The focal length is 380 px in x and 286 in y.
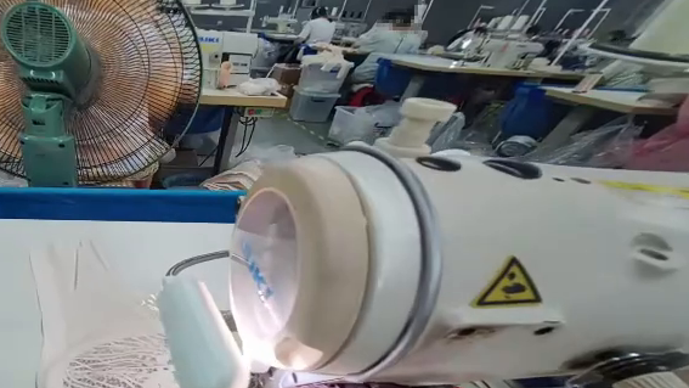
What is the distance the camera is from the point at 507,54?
13.018 feet

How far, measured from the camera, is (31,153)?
0.519m

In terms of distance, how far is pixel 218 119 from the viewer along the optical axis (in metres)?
1.923

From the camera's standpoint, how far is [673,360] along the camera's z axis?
172 mm

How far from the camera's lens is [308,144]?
4015 millimetres

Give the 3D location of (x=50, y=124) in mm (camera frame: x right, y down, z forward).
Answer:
(-419, -164, 525)

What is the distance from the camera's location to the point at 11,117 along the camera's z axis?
556mm

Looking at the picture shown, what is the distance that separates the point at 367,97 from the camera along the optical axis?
16.212 ft

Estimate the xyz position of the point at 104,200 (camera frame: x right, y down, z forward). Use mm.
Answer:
(-368, -10, 567)

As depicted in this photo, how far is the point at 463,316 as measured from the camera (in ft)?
0.423

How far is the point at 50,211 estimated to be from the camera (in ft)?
1.698
